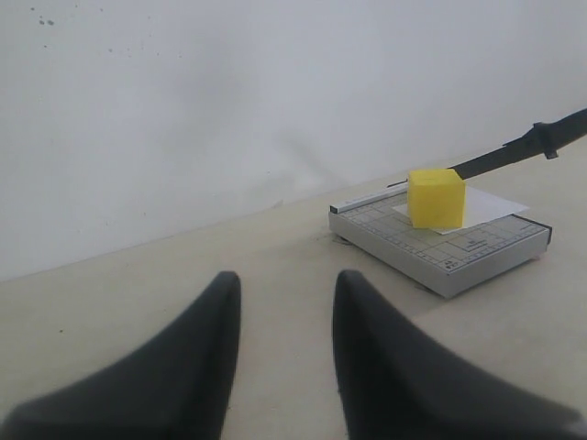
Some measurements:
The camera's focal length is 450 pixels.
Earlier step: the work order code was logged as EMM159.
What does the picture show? A yellow cube and a white sheet of paper rest on a grey paper cutter with a black arm, on a pale tabletop seen past two blurry dark gripper fingers.
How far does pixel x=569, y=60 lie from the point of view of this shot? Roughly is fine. The depth is 1030 millimeters.
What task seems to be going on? Probably reaching for the yellow cube
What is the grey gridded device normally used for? It is normally used for cutting sheets of paper.
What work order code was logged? The logged work order code was EMM159.
